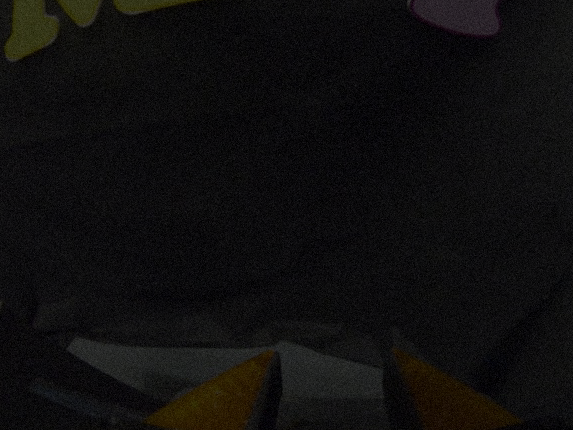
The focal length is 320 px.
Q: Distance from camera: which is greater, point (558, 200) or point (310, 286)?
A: Point (310, 286) is further away.
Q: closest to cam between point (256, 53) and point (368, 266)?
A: Should be point (256, 53).
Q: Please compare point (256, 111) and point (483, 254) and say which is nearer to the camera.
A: The closer one is point (256, 111).
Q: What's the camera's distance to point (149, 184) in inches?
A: The depth is 19.9 in.
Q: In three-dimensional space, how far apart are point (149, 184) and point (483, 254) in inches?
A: Straight line: 23.8 in.
